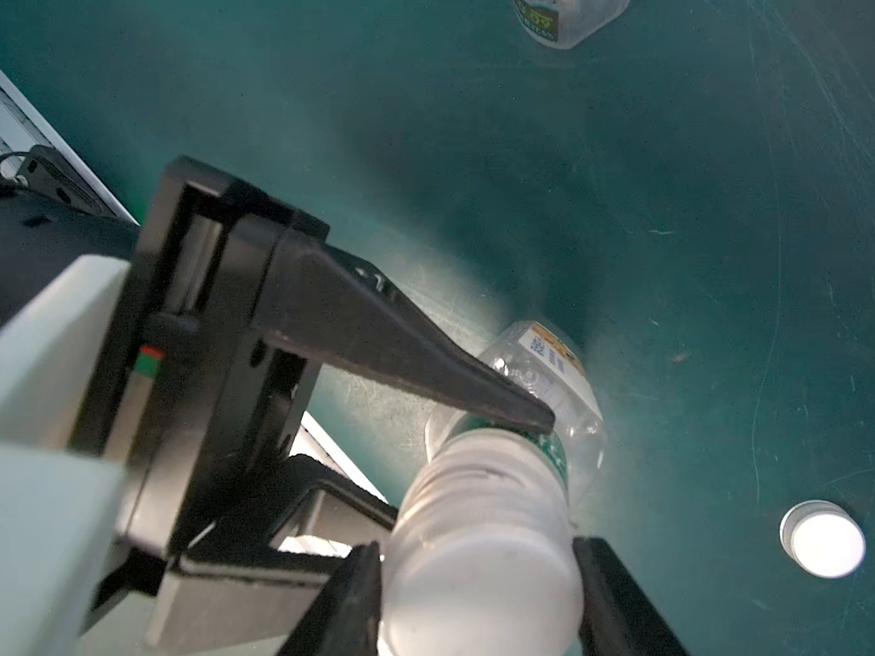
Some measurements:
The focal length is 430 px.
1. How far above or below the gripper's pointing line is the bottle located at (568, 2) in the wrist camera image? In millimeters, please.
Up 130 mm
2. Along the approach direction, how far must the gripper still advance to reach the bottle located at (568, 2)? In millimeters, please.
About 209 mm
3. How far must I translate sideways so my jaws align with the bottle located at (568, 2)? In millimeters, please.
Right 52 mm
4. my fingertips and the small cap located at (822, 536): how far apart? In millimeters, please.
About 279 mm
